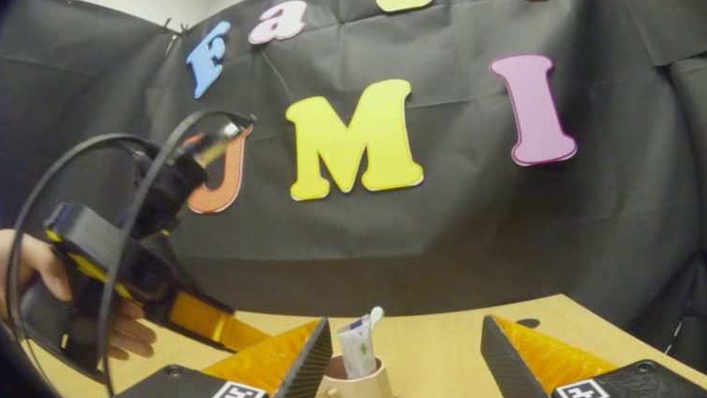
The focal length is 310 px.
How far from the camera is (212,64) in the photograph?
1.077 meters

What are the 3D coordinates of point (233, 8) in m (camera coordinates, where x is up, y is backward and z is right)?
(1.037, -1.126, -0.654)

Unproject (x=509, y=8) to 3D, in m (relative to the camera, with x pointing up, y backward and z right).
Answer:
(0.611, -0.605, 0.411)

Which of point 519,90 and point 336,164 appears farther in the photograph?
point 336,164

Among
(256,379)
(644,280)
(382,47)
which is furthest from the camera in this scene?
(382,47)

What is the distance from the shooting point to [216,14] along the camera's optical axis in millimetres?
1172

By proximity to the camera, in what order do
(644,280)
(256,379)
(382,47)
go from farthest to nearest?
(382,47) → (644,280) → (256,379)

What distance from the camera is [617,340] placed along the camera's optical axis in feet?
0.926

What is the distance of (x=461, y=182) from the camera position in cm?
62.8

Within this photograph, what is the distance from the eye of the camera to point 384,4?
0.800 meters

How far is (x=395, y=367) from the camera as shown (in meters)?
0.425

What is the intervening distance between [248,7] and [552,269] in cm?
162.0

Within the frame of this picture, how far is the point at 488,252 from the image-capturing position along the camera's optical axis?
0.603 metres

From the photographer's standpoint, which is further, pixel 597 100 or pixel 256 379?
pixel 597 100

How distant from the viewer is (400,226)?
0.677 m

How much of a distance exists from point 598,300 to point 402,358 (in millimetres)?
474

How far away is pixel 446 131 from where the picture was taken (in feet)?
2.179

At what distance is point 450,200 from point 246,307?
0.638 meters

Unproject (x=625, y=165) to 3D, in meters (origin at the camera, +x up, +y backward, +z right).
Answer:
(0.077, -0.462, 0.589)

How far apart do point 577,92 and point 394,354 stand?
0.740 meters

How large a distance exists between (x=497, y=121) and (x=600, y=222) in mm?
354

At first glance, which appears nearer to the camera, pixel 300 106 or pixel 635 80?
pixel 635 80

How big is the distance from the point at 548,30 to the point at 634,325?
2.902 ft
